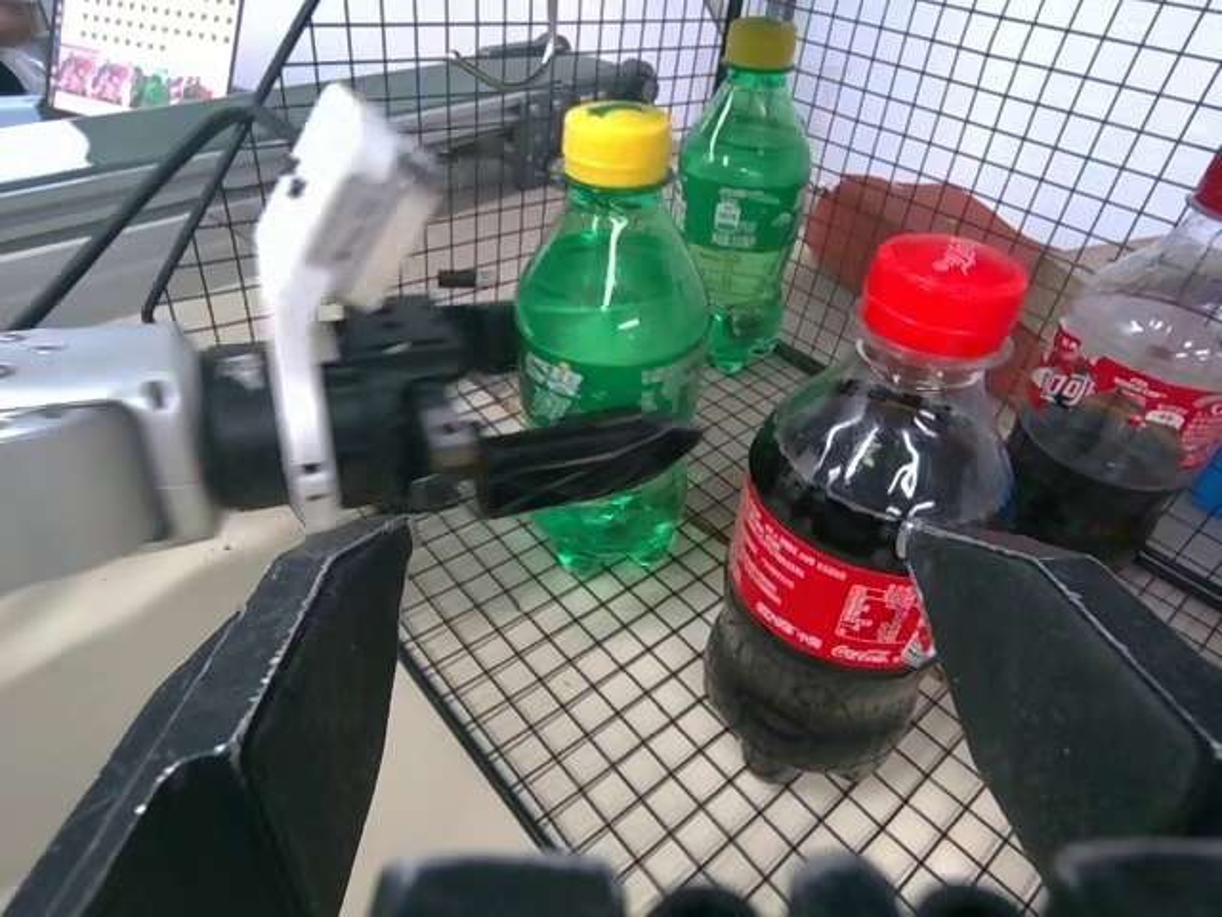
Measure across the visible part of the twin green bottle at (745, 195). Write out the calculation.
Real span ≈ 6.1 cm
Endpoints: (682, 195), (802, 195)
Apparent span = 802 - 682 = 120 px
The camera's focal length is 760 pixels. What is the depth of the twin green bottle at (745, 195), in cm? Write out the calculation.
Distance from the camera = focal length × real span / apparent span = 760 × 6.1 / 120 = 38.6 cm
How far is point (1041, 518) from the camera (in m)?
0.274
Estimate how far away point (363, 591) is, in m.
0.082
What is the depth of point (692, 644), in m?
0.280
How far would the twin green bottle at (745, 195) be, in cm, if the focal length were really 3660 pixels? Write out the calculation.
Distance from the camera = focal length × real span / apparent span = 3660 × 6.1 / 120 = 186.1 cm
